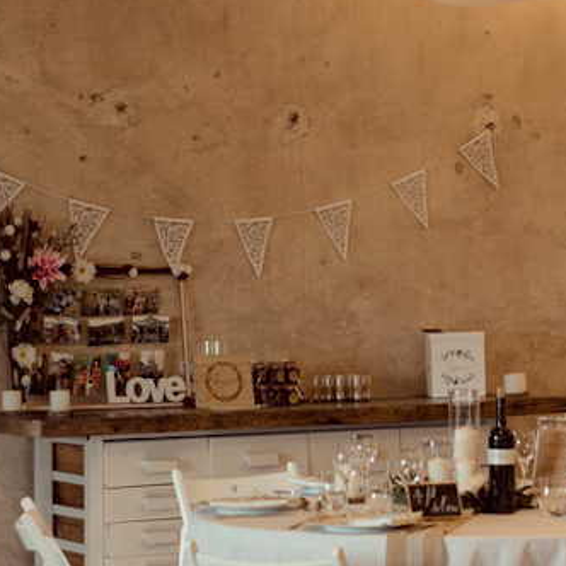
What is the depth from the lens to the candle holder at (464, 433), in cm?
504.7
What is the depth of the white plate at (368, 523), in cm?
448.8
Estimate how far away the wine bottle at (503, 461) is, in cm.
477.0
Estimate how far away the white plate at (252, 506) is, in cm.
486.7
